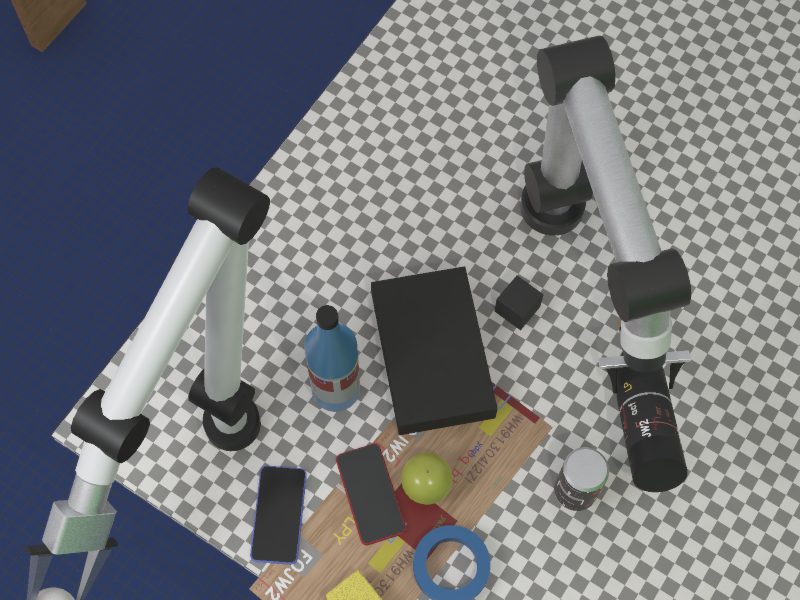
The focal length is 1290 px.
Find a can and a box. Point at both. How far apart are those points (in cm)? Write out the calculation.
Can: pixel (581, 479), depth ≈ 184.2 cm
Box: pixel (433, 351), depth ≈ 199.5 cm
Gap across the image ≈ 27.2 cm
Depth gap = 199.5 - 184.2 = 15.3 cm
Straight-line distance = sqrt(gap across the image^2 + depth gap^2) = sqrt(27.2^2 + 15.3^2) = 31.2 cm
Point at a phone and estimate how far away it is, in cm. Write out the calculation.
Location: (370, 494)
Edges: (357, 449), (385, 539)
Span in pixels = sqrt((385 - 357)^2 + (539 - 449)^2) = 94 px
Physical span ≈ 14.3 cm
Distance = focal length * physical span / span in pixels = 1290 * 14.3 / 94 = 196.2 cm
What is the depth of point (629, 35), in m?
2.284
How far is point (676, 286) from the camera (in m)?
1.705
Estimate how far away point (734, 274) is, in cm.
210.4
